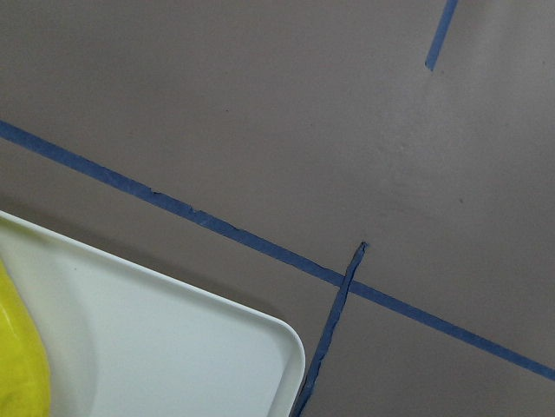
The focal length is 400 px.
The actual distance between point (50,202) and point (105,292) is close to 0.068 meters.
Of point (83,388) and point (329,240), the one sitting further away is point (329,240).
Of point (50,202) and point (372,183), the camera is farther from point (372,183).
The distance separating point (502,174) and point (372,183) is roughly 0.141 meters.
